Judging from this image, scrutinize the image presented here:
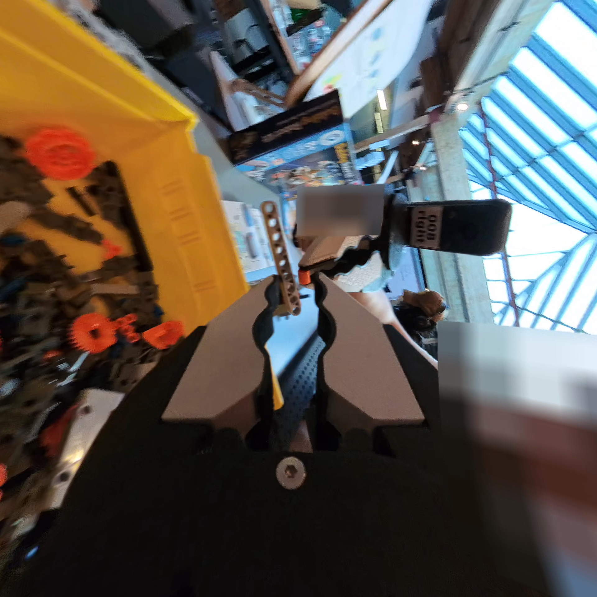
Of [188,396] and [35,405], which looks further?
[35,405]

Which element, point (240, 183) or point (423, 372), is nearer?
point (423, 372)

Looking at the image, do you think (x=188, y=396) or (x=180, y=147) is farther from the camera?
(x=180, y=147)

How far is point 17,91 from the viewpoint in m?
0.145

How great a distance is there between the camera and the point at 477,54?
162.44 inches

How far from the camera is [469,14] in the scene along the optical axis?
4.246m

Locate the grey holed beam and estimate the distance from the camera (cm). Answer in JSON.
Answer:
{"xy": [280, 258], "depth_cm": 14.7}

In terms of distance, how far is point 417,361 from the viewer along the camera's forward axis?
79 mm

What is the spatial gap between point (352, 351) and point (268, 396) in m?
0.031

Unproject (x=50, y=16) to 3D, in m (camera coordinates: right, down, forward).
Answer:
(-0.119, -0.135, 0.120)

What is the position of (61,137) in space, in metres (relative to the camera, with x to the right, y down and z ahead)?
(-0.165, -0.112, 0.174)

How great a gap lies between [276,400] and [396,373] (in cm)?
19.9

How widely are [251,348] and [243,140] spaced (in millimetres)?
512

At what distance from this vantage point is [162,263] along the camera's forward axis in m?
0.243

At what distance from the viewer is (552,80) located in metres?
4.484

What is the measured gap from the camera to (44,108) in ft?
0.525

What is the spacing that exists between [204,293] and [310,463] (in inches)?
8.50

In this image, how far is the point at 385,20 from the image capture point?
42.8cm
